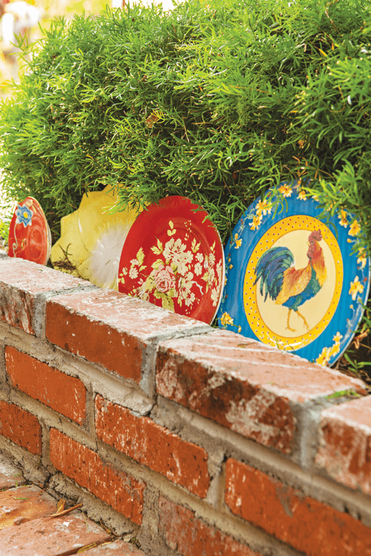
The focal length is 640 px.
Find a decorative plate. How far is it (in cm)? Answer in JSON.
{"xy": [174, 259], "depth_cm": 92.2}
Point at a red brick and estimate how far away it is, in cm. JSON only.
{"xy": [243, 383], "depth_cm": 63.7}
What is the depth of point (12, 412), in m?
0.995
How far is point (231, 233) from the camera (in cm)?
86.0
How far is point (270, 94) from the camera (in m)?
0.756
